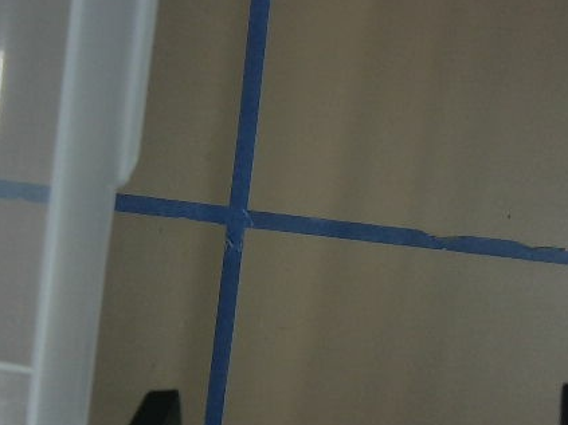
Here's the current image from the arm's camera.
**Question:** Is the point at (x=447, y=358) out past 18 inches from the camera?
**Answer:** no

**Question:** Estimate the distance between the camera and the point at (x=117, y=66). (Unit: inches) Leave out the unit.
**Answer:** 12.8

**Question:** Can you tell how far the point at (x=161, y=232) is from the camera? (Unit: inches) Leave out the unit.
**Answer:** 13.5

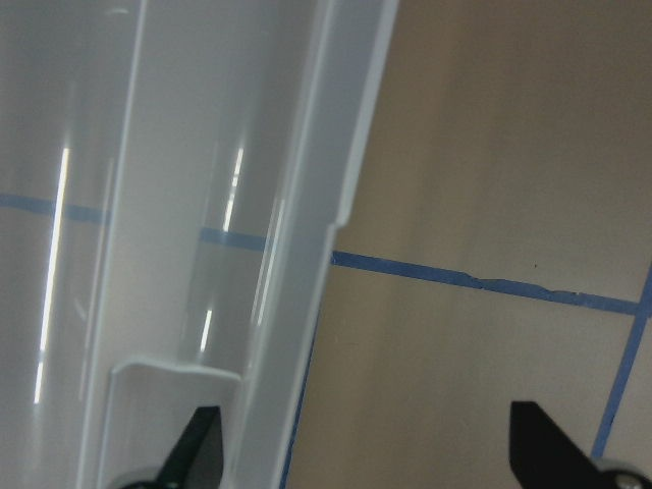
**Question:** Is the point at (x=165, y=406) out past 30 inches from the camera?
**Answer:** no

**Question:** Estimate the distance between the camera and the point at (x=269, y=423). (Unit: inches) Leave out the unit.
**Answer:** 13.7

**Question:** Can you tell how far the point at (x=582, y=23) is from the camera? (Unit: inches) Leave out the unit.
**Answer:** 11.9

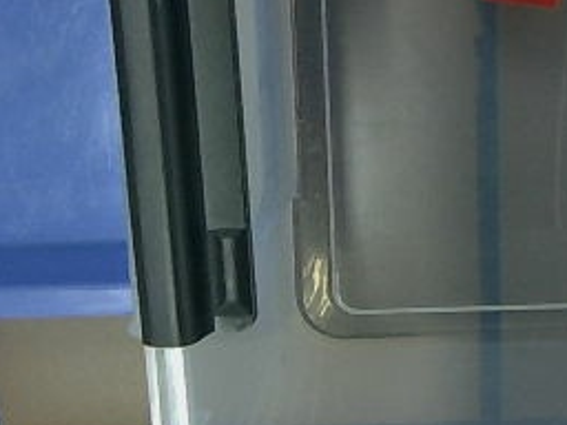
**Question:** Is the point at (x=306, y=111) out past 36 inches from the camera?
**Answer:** no

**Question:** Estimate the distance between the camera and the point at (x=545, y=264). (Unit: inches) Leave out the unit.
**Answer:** 18.3

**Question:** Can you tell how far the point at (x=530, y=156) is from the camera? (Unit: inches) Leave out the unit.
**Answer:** 17.8

